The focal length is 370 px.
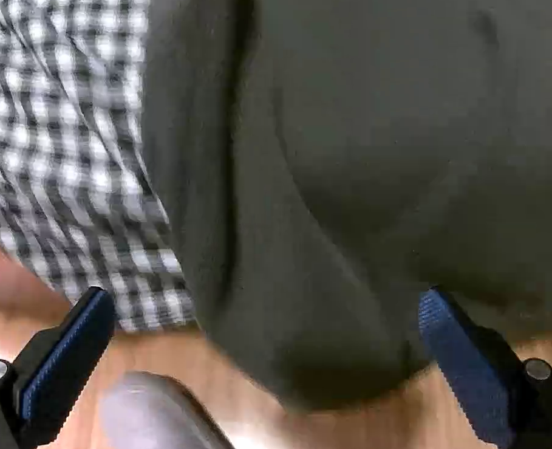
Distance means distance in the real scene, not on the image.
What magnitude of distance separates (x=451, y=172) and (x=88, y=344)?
0.137 meters

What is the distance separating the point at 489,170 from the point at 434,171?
0.024 metres

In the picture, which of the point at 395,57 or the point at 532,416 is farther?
the point at 395,57

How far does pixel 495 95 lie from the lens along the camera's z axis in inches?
5.02

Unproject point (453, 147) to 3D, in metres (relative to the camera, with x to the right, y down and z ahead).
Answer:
(0.068, -0.028, 0.130)

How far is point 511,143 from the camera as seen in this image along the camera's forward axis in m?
0.128

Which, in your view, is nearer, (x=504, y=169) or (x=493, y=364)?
(x=493, y=364)

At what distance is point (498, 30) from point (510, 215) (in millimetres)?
84

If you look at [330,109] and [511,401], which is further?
[330,109]

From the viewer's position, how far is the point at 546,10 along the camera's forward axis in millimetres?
132

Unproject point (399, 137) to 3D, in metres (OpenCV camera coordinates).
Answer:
(0.045, -0.031, 0.130)

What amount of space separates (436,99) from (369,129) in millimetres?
31

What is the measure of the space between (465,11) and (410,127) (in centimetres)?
7.0

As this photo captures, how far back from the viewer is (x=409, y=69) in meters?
0.132

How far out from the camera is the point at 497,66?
12.9 cm

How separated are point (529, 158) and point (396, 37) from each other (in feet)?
0.249

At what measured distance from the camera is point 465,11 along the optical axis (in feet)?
0.437

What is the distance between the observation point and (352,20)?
0.456 feet

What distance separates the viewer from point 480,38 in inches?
5.14

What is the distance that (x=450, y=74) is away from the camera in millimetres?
129

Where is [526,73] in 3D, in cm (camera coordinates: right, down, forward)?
(11.1, -6.3, 12.8)
